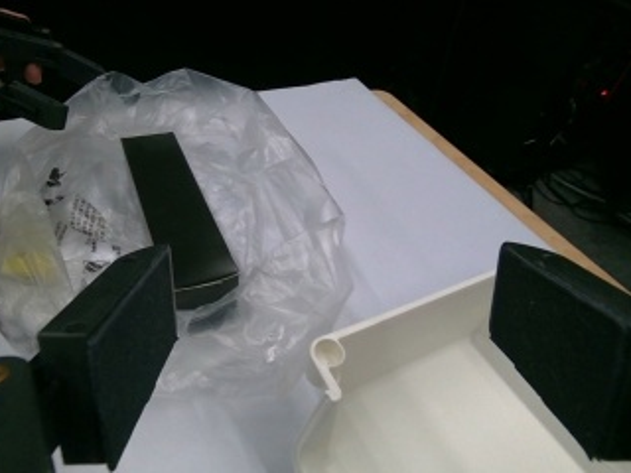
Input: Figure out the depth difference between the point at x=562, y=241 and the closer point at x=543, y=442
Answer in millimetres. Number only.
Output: 190
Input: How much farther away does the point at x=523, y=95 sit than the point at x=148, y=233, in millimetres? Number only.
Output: 1347
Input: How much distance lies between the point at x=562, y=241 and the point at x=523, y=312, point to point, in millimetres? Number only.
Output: 468
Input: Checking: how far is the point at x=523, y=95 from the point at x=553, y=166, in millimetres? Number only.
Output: 448
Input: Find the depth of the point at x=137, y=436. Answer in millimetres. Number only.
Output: 258
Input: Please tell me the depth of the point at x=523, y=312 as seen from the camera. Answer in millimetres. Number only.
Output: 88
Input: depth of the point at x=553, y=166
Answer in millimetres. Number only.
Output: 1935
